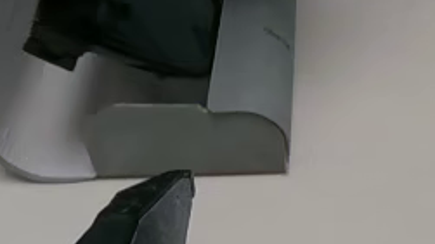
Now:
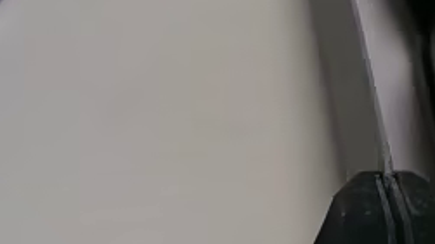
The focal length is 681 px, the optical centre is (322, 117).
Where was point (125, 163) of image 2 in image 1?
out of view
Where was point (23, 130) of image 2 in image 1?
out of view
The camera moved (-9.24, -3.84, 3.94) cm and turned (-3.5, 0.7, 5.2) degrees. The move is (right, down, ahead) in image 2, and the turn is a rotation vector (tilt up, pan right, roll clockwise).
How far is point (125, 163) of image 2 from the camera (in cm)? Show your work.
Match in image 1: out of view, so can't triangulate
Depth by eye ~ 20.2 cm
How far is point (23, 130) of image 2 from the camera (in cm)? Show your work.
Match in image 1: out of view, so can't triangulate
Depth by eye ~ 21.6 cm
